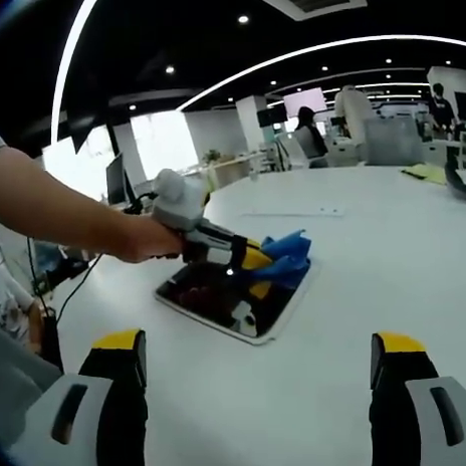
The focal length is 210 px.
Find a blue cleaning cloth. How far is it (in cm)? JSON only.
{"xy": [288, 250], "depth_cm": 30.6}
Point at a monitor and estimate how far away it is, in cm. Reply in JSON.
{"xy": [310, 98], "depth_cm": 241.2}
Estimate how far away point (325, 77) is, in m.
4.288
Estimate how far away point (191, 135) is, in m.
5.151
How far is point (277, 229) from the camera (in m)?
0.456
